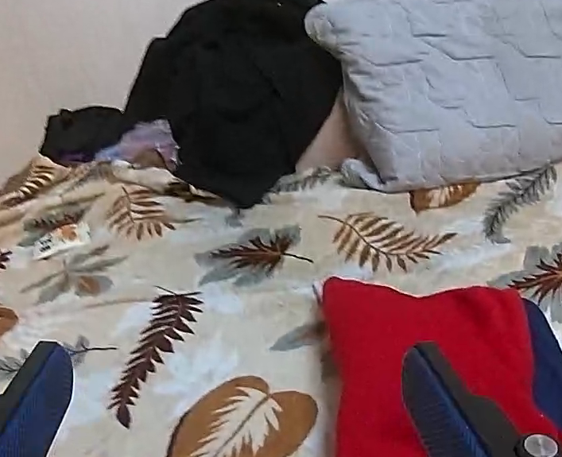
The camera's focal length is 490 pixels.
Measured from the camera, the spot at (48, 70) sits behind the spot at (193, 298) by 54 centimeters.
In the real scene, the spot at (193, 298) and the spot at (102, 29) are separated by 82 centimeters, point to point.
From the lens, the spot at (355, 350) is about 40 centimeters away.
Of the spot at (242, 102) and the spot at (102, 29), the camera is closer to the spot at (242, 102).
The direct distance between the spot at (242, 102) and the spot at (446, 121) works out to 35 centimeters.
